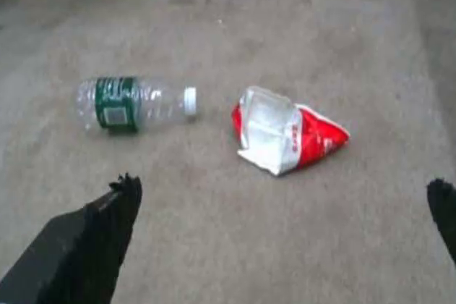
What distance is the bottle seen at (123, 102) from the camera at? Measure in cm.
51.1 centimetres
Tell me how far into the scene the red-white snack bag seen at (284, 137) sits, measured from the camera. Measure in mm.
458 millimetres
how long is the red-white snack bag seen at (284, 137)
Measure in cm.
13.7 centimetres
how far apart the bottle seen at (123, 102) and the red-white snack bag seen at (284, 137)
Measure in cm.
24.0 centimetres
